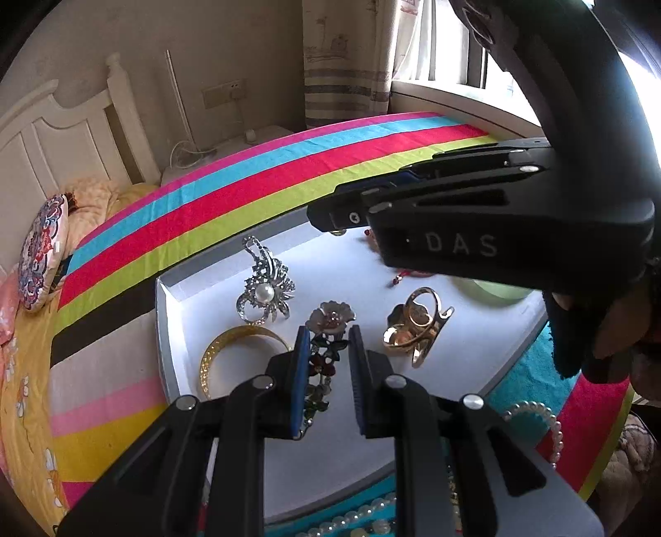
Taking depth into account, what's the distance between the surface at column 366, row 135 and the surface at column 162, row 169? Use cm.

83.6

Camera-wise, the surface at column 326, row 267 or the surface at column 284, row 417, which is closer?

surface at column 284, row 417

I need to know: is the surface at column 484, row 363 nearer the camera than the surface at column 162, row 169 is?

yes

does the surface at column 366, row 135 exceed 52 cm in distance from the camera

no

Pick the farther one: the surface at column 399, row 384 or the surface at column 125, row 362.

surface at column 125, row 362

